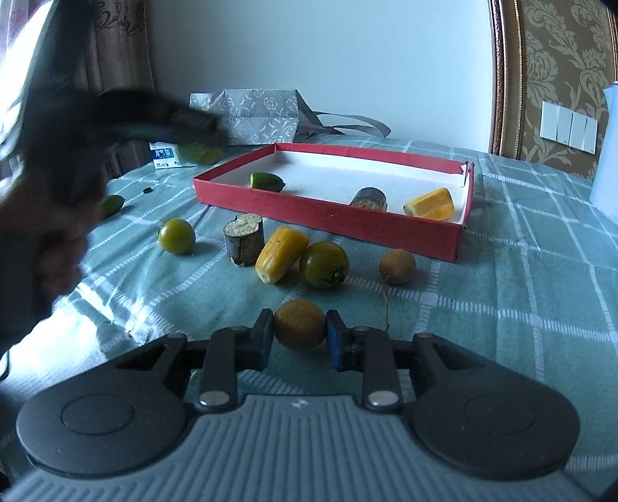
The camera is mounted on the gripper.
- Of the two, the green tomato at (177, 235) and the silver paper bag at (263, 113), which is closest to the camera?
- The green tomato
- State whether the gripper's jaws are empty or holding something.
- Holding something
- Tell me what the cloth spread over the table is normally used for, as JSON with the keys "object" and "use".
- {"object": "tablecloth", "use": "covering and protecting a table"}
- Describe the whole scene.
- A black gripper holds a small round brown item above a table covered with a checked blue-green cloth. Behind it are round green items, yellow pieces that look like corn and a dark cut piece, with more pieces in a shallow red-edged box with a white inside. A patterned grey bag stands further back, and a blurry hand holding a dark device is on the left.
